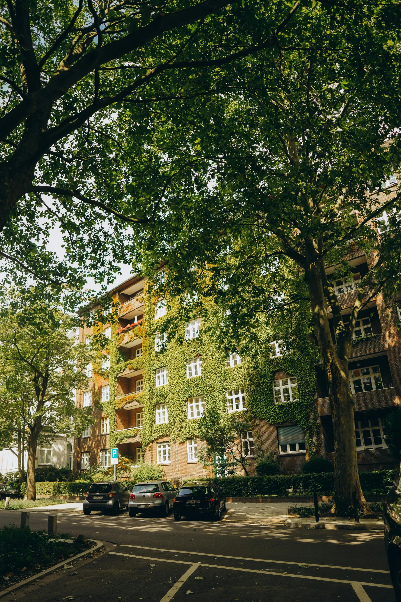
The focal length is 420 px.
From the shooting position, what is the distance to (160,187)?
13.5m

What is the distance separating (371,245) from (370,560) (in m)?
12.1

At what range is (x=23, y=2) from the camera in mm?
6410

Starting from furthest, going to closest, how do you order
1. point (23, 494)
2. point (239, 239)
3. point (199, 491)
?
point (23, 494), point (239, 239), point (199, 491)

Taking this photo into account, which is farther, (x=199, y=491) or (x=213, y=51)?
(x=199, y=491)

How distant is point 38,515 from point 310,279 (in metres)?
16.4

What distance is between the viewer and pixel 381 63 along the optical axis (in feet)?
33.6

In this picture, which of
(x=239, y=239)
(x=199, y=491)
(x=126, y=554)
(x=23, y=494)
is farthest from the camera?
(x=23, y=494)

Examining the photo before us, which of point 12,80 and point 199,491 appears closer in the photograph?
point 12,80

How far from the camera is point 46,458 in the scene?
4956cm

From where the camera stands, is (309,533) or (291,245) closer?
(309,533)

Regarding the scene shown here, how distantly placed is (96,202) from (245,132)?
5.17 m

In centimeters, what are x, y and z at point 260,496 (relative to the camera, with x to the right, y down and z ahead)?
(305, 986, 2114)

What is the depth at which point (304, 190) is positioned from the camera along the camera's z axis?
1303cm

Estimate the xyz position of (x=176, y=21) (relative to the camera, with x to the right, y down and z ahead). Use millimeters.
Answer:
(-389, -4473, 6699)

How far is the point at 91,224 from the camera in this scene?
1371cm

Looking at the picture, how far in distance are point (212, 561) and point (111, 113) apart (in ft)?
41.4

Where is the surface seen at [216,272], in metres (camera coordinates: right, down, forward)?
(0.60, -1.09, 16.03)

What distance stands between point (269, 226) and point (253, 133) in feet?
10.2

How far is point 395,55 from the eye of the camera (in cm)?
1090

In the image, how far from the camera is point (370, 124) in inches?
520

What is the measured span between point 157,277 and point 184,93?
7.96 m

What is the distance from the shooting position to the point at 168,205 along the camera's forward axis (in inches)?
533
